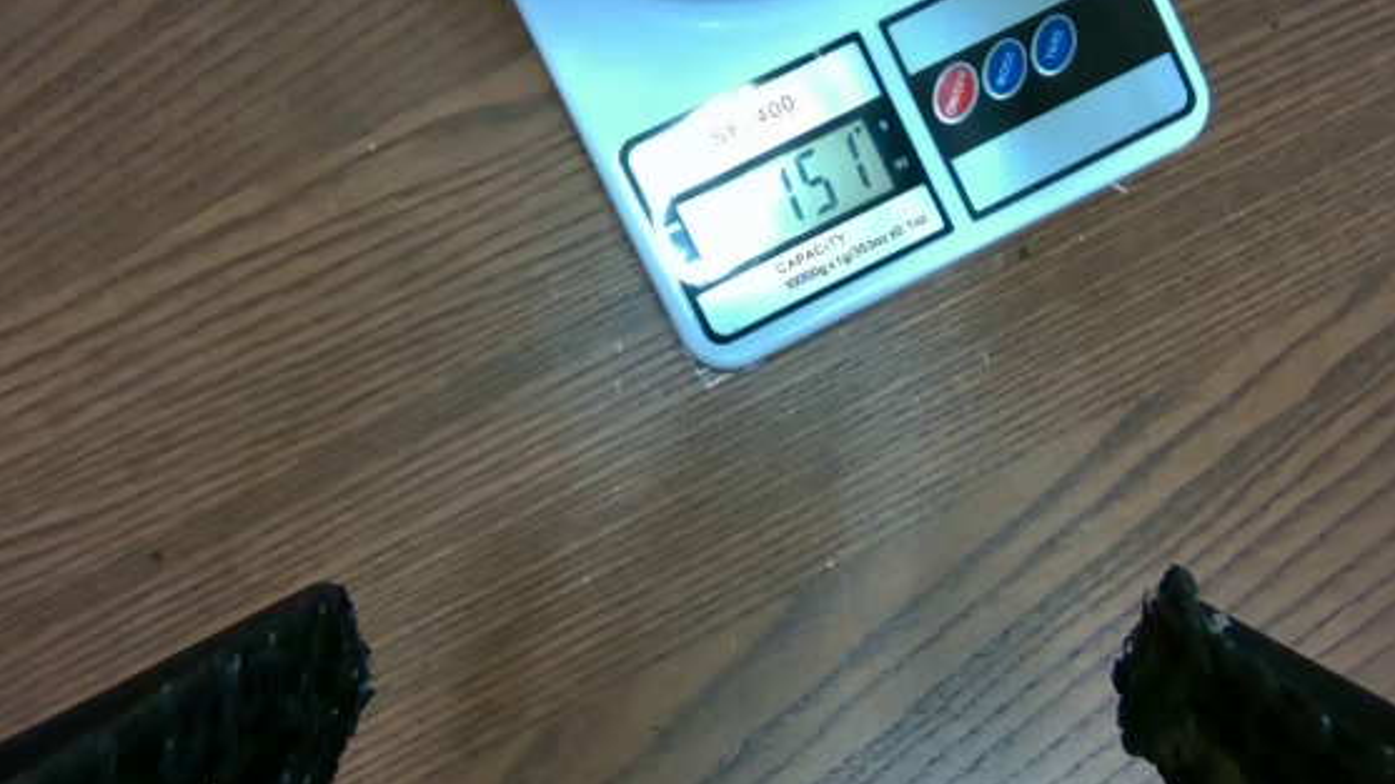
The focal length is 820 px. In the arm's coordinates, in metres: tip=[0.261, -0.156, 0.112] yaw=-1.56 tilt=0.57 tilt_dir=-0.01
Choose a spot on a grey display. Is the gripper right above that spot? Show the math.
Grey display: pixel (797, 189)
Spot straight below the gripper: (752, 525)
Offset right in the image ~ 0.010 m
Offset up in the image ~ 0.085 m
Image right, in the arm's axes = (cos(yaw), sin(yaw)) = (cos(-1.56), sin(-1.56)) = (0.011, -1.000)
Image up, in the arm's axes = (-sin(yaw), cos(yaw)) = (1.000, 0.011)
Move = offset right * image right + offset up * image up = 0.010 * (0.011, -1.000) + 0.085 * (1.000, 0.011) = (0.085, -0.009) m
New position = tip + move = (0.261, -0.156) + (0.085, -0.009) = (0.346, -0.165) m
Length of the move = sqrt(0.085**2 + (-0.009)**2) = 0.085 m
Lined up (within 0.02 m)? 0.085 >= 0.02, so no
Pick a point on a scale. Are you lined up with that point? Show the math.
Scale: pixel (594, 96)
Spot straight below the gripper: (752, 525)
Offset right in the image ~ -0.041 m
Offset up in the image ~ 0.107 m
Image right, in the arm's axes = (cos(yaw), sin(yaw)) = (cos(-1.56), sin(-1.56)) = (0.011, -1.000)
Image up, in the arm's axes = (-sin(yaw), cos(yaw)) = (1.000, 0.011)
Move = offset right * image right + offset up * image up = -0.041 * (0.011, -1.000) + 0.107 * (1.000, 0.011) = (0.107, 0.042) m
New position = tip + move = (0.261, -0.156) + (0.107, 0.042) = (0.368, -0.114) m
Length of the move = sqrt(0.107**2 + 0.042**2) = 0.115 m
Lined up (within 0.02 m)? 0.115 >= 0.02, so no
